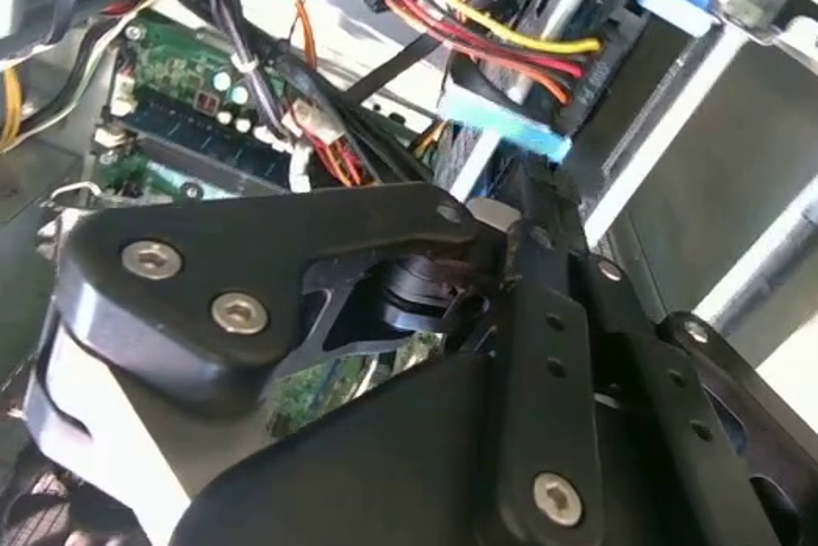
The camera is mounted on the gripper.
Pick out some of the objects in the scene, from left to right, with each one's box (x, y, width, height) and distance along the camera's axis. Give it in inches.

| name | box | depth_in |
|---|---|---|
| green circuit board | [91, 147, 142, 56] | 12.6 |
| green circuit board | [125, 13, 161, 103] | 11.4 |

